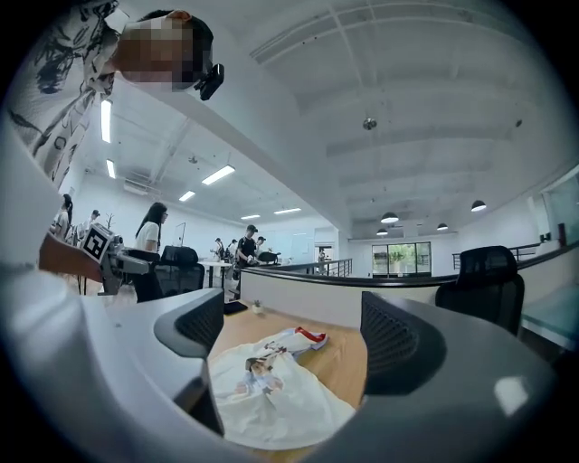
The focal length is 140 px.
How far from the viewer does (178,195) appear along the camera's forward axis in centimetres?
453.9

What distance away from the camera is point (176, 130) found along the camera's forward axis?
6.612 feet

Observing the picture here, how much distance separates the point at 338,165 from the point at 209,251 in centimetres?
564.1

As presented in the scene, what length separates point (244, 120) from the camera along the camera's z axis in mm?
1050

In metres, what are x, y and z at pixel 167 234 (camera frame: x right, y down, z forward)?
(-4.444, 0.322, 4.009)

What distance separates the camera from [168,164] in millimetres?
2988

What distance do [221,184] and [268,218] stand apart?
108.82 inches

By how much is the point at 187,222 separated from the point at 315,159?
5227 millimetres

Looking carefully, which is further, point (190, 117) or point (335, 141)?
point (335, 141)

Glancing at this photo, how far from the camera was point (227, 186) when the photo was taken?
470.3cm

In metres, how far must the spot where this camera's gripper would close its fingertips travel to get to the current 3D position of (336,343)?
0.641

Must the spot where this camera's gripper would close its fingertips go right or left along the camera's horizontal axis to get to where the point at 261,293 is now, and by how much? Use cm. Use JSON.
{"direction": "left", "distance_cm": 21.3}

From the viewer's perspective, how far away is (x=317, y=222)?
5600 mm

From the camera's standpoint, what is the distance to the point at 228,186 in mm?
4703

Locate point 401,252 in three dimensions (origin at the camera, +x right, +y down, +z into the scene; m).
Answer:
(5.000, 1.212, 5.108)

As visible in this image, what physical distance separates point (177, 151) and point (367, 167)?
5.169 meters

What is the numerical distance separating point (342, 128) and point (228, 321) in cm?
338.2

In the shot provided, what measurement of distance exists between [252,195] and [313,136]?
356.2cm

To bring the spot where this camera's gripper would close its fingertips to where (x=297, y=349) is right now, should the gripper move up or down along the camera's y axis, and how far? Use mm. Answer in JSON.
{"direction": "down", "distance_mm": 420}

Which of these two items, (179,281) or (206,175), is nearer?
(179,281)

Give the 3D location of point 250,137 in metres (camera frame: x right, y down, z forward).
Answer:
(-0.370, -0.828, 1.119)

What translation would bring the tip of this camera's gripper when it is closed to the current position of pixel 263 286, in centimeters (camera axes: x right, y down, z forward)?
(-18.9, 39.9, 85.9)

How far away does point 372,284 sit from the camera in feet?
2.067

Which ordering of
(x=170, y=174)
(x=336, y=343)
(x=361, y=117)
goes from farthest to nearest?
(x=170, y=174) > (x=361, y=117) > (x=336, y=343)

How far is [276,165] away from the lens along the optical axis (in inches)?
59.14

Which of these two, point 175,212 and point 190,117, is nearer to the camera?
point 190,117

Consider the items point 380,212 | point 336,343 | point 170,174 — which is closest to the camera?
point 336,343
